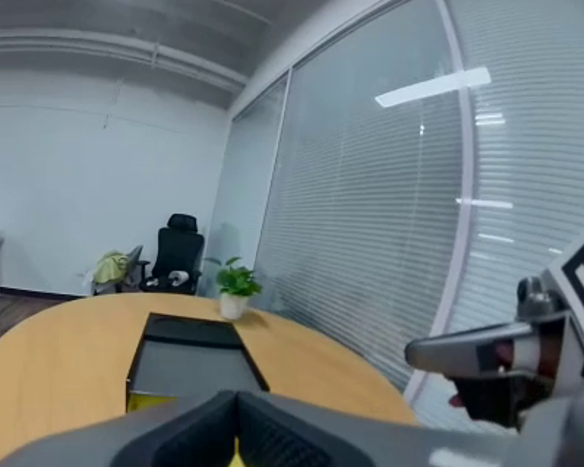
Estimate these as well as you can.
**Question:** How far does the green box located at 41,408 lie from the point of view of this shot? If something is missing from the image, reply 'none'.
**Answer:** none

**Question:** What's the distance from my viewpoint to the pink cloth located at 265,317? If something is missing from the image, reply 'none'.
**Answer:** none

**Question:** distance from camera to the point at 315,116?
**Answer:** 1.28 meters

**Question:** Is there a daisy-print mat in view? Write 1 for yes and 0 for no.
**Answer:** 0

